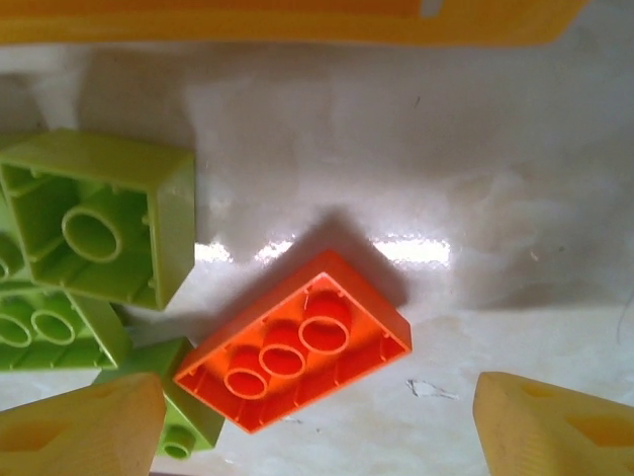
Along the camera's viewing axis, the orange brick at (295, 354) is 11.1 cm out.
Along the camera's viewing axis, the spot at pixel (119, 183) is 7.3 cm out.
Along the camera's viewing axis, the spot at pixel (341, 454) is 14.9 cm out.
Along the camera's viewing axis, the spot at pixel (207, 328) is 12.3 cm out.
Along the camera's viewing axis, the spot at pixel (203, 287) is 11.5 cm out.
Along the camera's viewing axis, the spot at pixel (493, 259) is 9.7 cm out.
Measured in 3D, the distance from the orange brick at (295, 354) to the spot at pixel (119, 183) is 6.5 cm.
